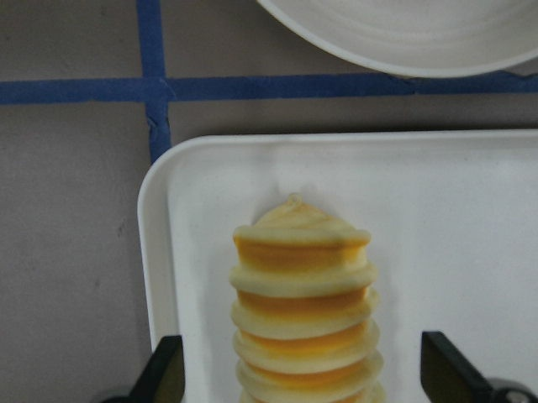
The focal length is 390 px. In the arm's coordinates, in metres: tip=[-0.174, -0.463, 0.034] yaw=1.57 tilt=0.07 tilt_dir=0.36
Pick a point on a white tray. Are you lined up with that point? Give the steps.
White tray: pixel (445, 201)
Going straight down, the gripper lands at: (299, 342)
Offset right in the image ≈ 0.073 m
Offset up in the image ≈ 0.051 m
Image right, in the arm's axes = (cos(yaw), sin(yaw)) = (cos(1.57), sin(1.57)) = (0.001, 1.000)
Image up, in the arm's axes = (-sin(yaw), cos(yaw)) = (-1.000, 0.001)
Move = offset right × image right + offset up × image up = 0.073 × (0.001, 1.000) + 0.051 × (-1.000, 0.001) = (-0.051, 0.073) m
Goal = tip + move = (-0.174, -0.463) + (-0.051, 0.073) = (-0.225, -0.390) m
Distance to move = √((-0.051)² + 0.073²) = 0.089 m
Lined up (within 0.02 m)? 0.089 ≥ 0.02, so no
